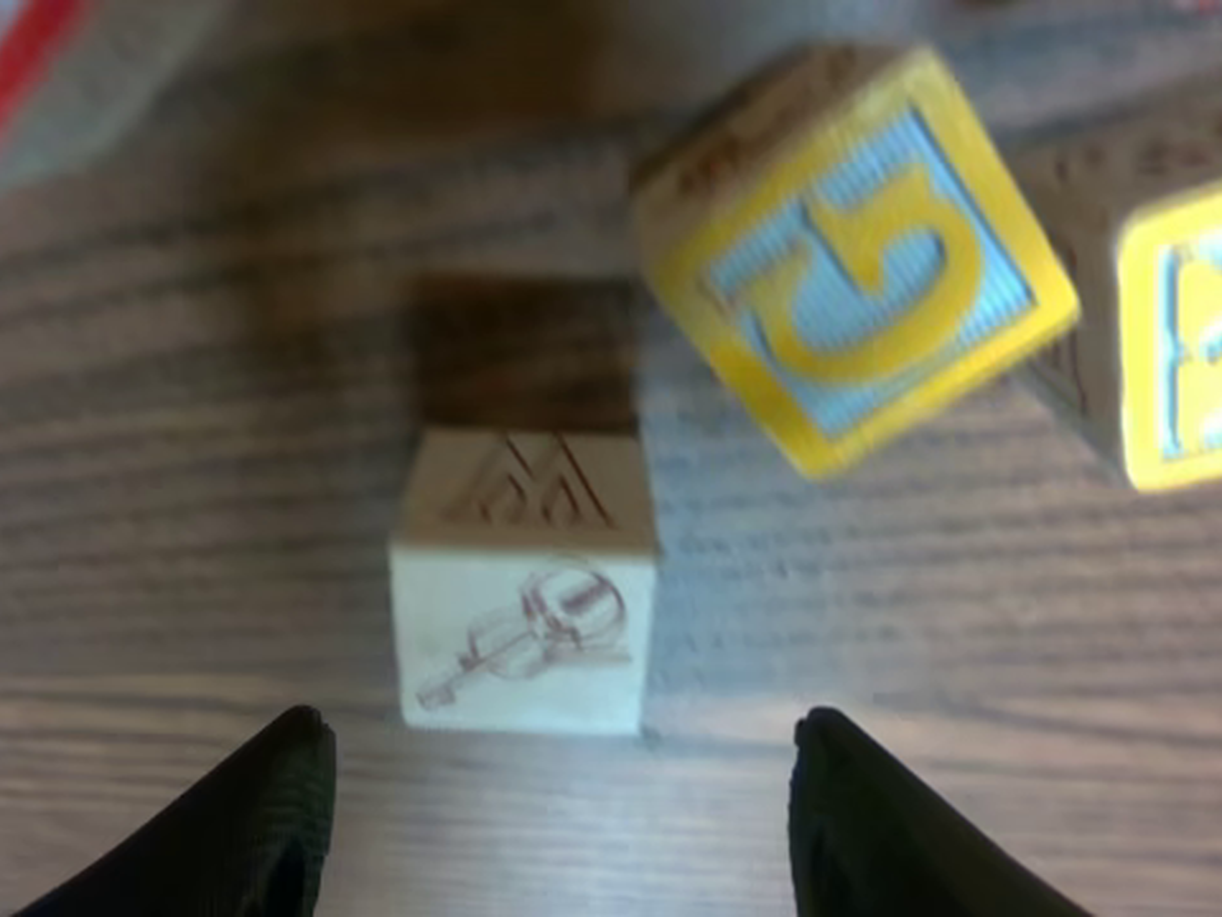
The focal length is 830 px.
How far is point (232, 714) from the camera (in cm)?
14.9
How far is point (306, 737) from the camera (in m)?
0.086
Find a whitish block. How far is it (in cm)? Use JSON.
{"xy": [523, 551], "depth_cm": 9.2}
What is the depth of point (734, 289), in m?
0.076
